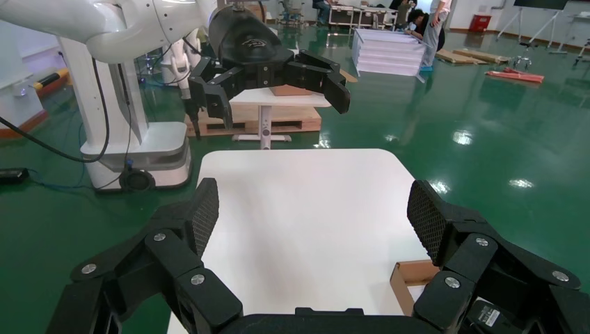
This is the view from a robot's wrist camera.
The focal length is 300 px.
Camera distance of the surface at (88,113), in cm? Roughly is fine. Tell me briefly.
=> In this image, the depth of the surface at (88,113) is roughly 128 centimetres.
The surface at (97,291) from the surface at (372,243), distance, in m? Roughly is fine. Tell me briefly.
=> As the crow flies, the surface at (97,291) to the surface at (372,243) is 0.59 metres.
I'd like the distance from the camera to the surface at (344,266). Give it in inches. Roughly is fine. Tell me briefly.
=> Measured from the camera, the surface at (344,266) is 22 inches away.
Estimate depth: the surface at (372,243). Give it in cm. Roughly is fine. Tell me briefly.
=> Looking through the camera, the surface at (372,243) is about 62 centimetres away.
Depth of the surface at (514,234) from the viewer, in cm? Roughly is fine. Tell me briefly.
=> From the viewpoint of this photo, the surface at (514,234) is 166 centimetres away.
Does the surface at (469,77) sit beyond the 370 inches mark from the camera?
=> no
